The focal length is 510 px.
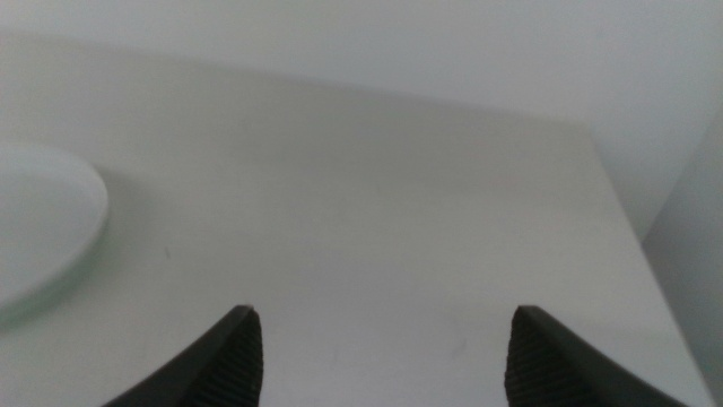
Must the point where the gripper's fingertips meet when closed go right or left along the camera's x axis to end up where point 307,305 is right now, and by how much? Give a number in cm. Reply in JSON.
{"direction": "left", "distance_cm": 3.7}

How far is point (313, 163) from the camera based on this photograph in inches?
18.74

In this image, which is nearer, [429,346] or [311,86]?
[429,346]

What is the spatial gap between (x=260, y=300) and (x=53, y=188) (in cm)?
19.9

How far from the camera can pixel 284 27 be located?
1.999ft

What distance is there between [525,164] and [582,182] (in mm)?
55

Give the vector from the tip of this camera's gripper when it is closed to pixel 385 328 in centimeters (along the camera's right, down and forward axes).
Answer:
(1.3, 4.5, 20.5)

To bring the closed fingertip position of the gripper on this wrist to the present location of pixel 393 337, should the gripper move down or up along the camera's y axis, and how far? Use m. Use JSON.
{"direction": "down", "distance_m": 0.050}

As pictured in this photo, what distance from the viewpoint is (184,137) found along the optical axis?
49.2 cm

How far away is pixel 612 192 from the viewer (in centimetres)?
49.1

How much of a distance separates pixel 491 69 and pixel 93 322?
49.4 centimetres

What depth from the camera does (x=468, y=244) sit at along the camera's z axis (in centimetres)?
40.2

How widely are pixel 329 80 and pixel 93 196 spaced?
13.13 inches

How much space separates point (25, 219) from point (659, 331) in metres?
0.448

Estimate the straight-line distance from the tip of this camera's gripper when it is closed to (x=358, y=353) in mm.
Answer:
196

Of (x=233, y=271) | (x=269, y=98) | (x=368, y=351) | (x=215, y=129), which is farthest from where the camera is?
(x=269, y=98)

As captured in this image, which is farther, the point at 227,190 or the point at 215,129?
the point at 215,129

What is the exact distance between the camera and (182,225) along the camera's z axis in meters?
0.386

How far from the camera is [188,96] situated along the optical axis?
0.563 m

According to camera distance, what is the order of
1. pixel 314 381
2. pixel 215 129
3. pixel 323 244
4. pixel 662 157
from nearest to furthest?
1. pixel 314 381
2. pixel 323 244
3. pixel 215 129
4. pixel 662 157

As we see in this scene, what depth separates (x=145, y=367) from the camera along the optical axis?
0.930 feet

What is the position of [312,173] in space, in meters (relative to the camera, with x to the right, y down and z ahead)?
(-0.038, -0.029, 0.461)

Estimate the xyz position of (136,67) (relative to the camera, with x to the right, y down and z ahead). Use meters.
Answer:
(-0.262, -0.167, 0.616)

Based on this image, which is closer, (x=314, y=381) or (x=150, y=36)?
(x=314, y=381)

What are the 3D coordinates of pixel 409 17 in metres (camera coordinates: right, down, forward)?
(0.063, -0.214, 0.583)

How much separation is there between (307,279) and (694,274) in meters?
0.482

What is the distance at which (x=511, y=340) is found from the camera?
116mm
